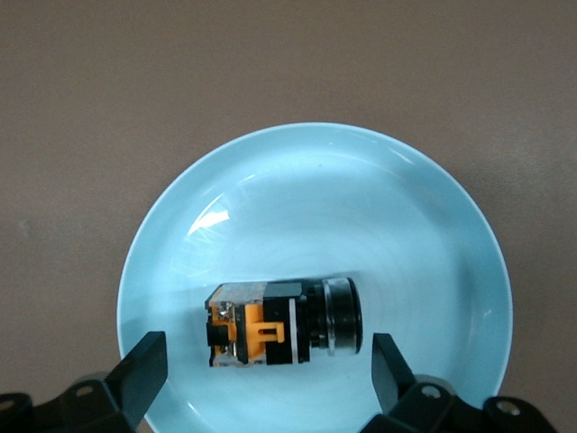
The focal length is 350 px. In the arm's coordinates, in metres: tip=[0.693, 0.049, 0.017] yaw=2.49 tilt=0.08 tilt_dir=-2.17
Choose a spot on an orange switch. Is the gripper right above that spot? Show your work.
Orange switch: at (278, 327)
Going straight down, the gripper lands at: (269, 352)
Error right in the image ≈ 0.004 m
Error up in the image ≈ 0.017 m
Image right, in the arm's axes = (cos(yaw), sin(yaw)) = (cos(2.49), sin(2.49)) = (-0.795, 0.606)
Image up, in the arm's axes = (-sin(yaw), cos(yaw)) = (-0.606, -0.795)
Move = error right · image right + error up · image up = 0.004 · (-0.795, 0.606) + 0.017 · (-0.606, -0.795) = (-0.013, -0.011) m
New position = tip + move = (0.693, 0.049) + (-0.013, -0.011) = (0.680, 0.038) m
Length of the move = √((-0.013)² + (-0.011)²) = 0.017 m
Lined up (within 0.02 m)? 0.017 < 0.02, so yes
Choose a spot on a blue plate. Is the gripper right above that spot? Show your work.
Blue plate: at (433, 216)
Going straight down, the gripper lands at: (269, 352)
Error right in the image ≈ 0.080 m
Error up in the image ≈ 0.063 m
Image right, in the arm's axes = (cos(yaw), sin(yaw)) = (cos(2.49), sin(2.49)) = (-0.795, 0.606)
Image up, in the arm's axes = (-sin(yaw), cos(yaw)) = (-0.606, -0.795)
Move = error right · image right + error up · image up = 0.080 · (-0.795, 0.606) + 0.063 · (-0.606, -0.795) = (-0.102, -0.002) m
New position = tip + move = (0.693, 0.049) + (-0.102, -0.002) = (0.591, 0.047) m
Length of the move = √((-0.102)² + (-0.002)²) = 0.102 m
Lined up (within 0.02 m)? 0.102 ≥ 0.02, so no
